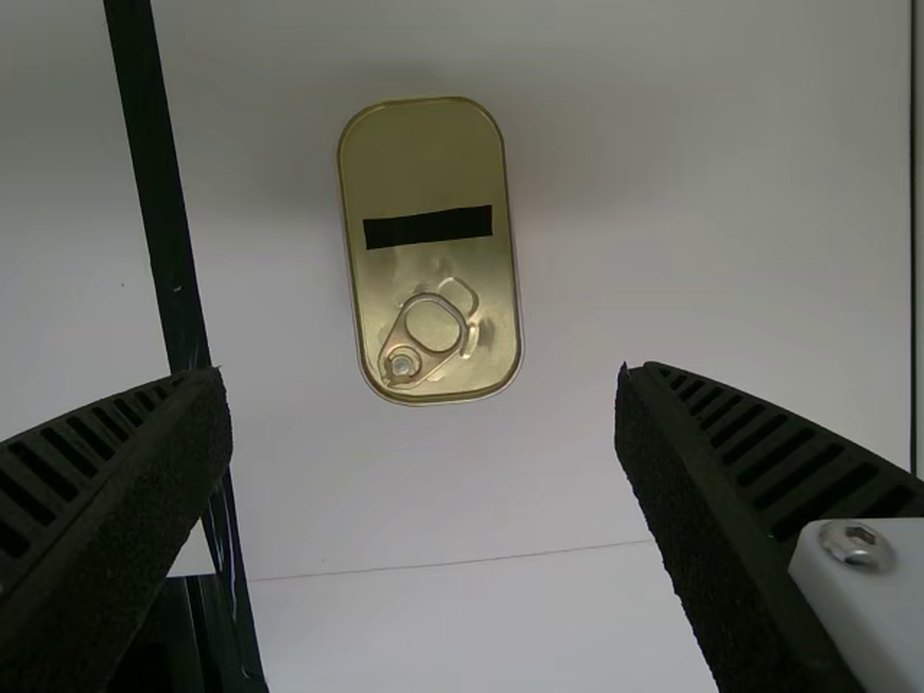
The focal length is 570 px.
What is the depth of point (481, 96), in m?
0.229
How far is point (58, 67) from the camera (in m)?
0.226
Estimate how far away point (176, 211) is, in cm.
23.4
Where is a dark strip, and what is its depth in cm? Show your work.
Location: (467, 223)
Endpoints: (366, 234), (490, 220)
Apparent size = √((490 - 366)² + (234 - 220)²) = 125 px
Real size ≈ 4.2 cm
Distance = focal length × real size / apparent size = 570 × 4.2 / 125 = 19.2 cm
